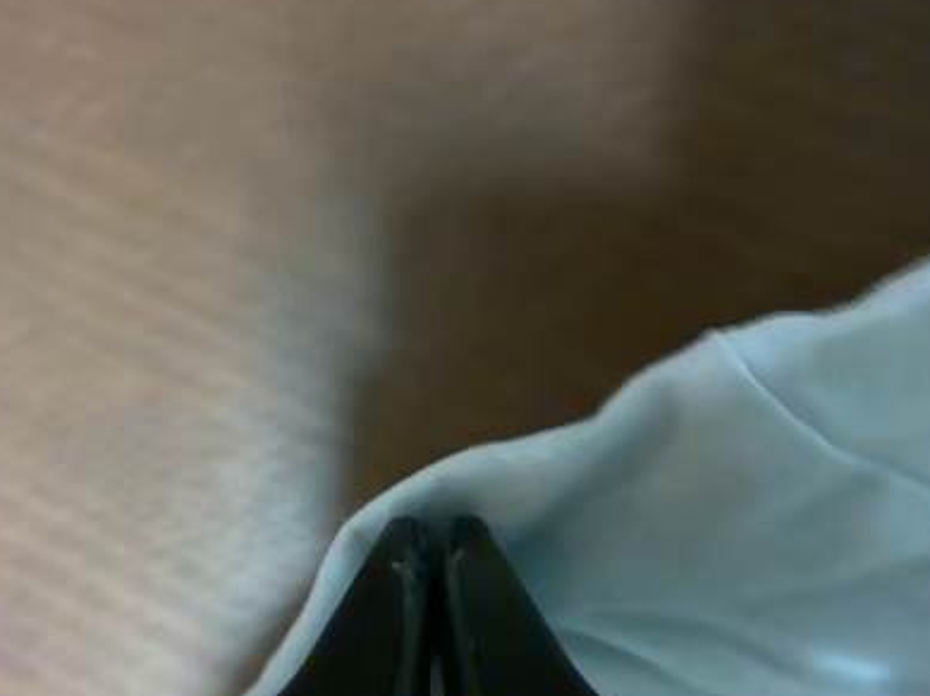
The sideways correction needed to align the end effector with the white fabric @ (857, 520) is 5.0 cm right.
